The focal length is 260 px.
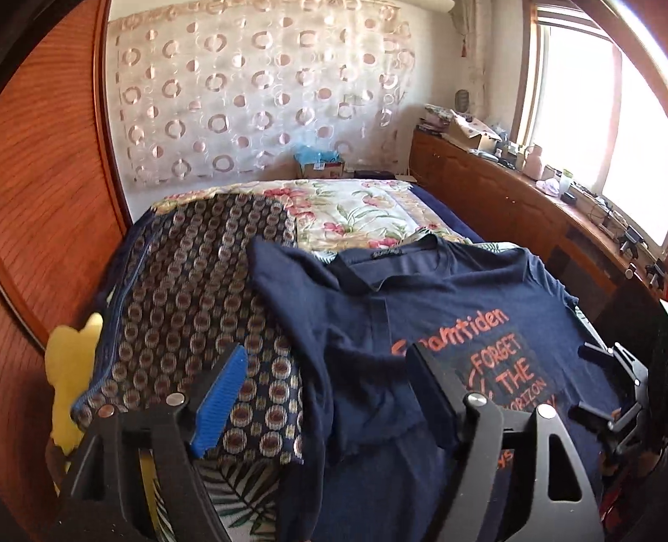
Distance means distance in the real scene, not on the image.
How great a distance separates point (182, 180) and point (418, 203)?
1.653 metres

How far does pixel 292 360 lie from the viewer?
0.625ft

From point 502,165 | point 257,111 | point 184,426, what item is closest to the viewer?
point 184,426

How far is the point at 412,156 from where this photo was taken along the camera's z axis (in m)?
2.081

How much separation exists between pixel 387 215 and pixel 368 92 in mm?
1250

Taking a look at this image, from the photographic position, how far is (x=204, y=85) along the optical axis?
1280mm

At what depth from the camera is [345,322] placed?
283mm

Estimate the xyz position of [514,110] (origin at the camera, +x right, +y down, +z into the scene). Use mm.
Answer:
(1353, -1217, 1321)

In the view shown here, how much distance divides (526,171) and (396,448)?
5.929 ft

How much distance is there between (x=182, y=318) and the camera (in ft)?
0.635

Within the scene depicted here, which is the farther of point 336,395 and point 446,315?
point 446,315

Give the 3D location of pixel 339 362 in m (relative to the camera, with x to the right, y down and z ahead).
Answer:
(0.006, 0.088, 0.242)

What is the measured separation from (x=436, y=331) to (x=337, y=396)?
0.469 feet

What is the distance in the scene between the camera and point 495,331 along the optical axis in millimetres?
291

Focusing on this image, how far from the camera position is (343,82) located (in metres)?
1.567

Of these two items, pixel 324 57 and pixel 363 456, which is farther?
pixel 324 57

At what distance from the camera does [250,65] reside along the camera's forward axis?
1303mm

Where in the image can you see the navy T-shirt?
(418, 336)
